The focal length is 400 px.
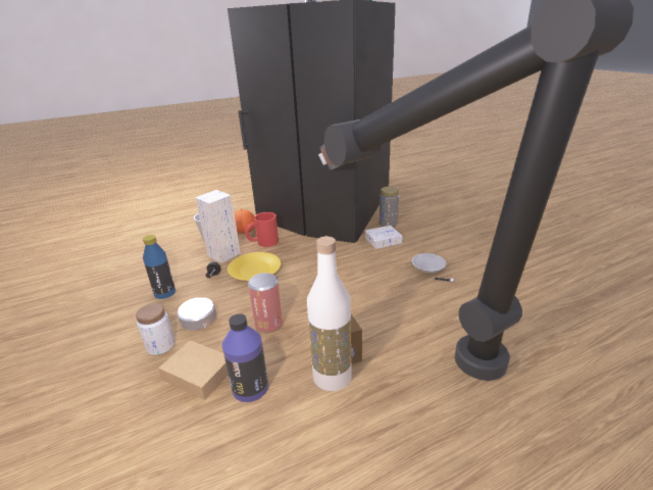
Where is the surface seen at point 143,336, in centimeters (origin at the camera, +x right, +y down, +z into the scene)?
(-37.8, 18.9, 83.5)

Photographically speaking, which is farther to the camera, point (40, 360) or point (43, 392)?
point (40, 360)

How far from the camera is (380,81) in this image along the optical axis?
126.2 cm

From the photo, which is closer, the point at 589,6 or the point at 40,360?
the point at 589,6

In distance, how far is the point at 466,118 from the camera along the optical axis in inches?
104.57

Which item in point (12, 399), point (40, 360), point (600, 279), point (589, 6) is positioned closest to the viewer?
point (589, 6)

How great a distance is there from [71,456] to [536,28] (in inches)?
36.45

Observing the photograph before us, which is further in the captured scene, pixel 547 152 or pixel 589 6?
pixel 547 152

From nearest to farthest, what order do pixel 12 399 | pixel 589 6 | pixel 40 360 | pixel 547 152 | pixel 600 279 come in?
pixel 589 6
pixel 547 152
pixel 12 399
pixel 40 360
pixel 600 279

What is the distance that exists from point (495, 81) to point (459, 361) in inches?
20.03

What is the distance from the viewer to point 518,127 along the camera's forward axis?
2416mm

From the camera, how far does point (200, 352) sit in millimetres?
815

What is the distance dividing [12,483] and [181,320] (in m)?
0.39

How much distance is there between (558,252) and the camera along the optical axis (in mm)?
1158

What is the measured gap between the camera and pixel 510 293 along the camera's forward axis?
0.69m

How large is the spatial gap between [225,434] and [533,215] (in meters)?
0.61

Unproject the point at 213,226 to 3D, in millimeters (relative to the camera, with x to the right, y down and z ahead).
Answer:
(-313, -52, 1123)

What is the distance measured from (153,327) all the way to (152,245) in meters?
0.24

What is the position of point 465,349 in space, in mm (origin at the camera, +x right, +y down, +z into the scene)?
(273, 205, 791)

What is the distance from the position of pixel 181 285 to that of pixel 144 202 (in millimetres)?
683

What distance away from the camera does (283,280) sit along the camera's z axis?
3.583ft

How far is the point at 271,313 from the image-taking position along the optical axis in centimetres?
88.5

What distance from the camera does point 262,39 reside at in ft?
3.55
